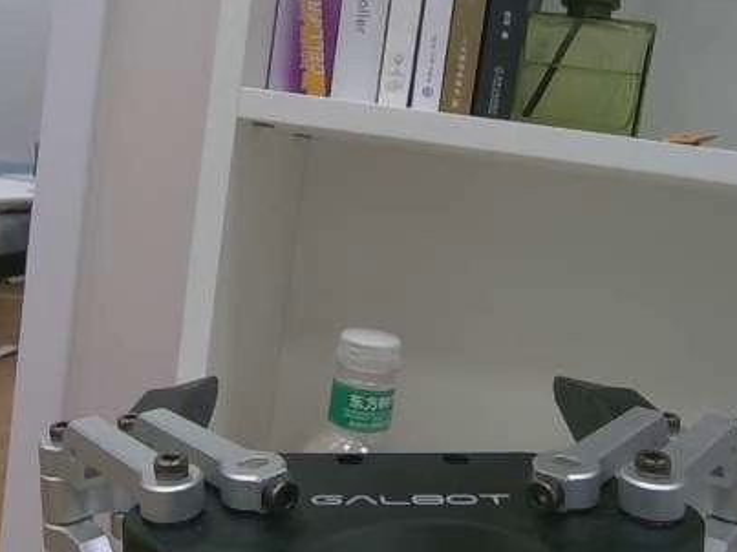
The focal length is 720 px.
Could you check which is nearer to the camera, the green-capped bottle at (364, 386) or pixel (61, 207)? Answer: green-capped bottle at (364, 386)
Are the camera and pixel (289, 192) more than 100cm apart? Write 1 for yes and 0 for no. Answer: 0
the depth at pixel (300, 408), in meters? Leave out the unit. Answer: 0.680
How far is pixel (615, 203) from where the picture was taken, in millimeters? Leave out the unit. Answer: 630
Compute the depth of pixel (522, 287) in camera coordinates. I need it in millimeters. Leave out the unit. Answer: 648
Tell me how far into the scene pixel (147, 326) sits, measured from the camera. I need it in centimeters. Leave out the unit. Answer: 69.7
